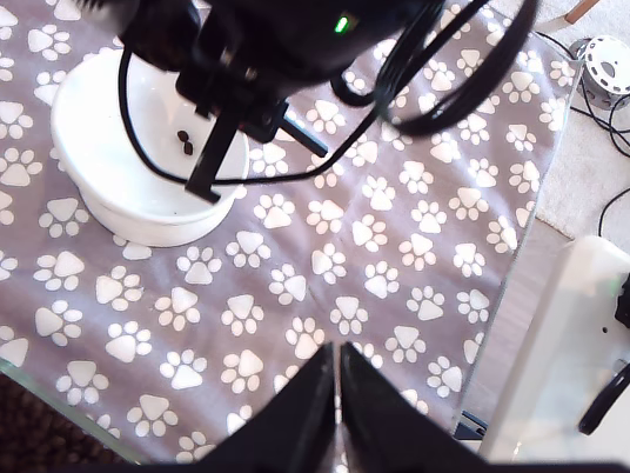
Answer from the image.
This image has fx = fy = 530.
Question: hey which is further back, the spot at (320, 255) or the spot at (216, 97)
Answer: the spot at (320, 255)

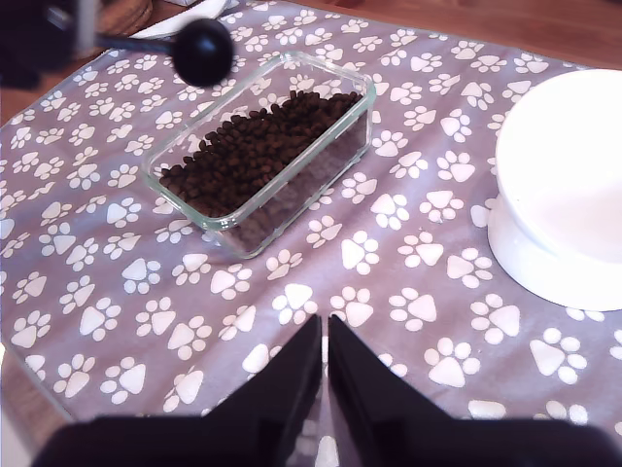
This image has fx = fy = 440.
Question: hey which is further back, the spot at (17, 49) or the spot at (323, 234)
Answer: the spot at (323, 234)

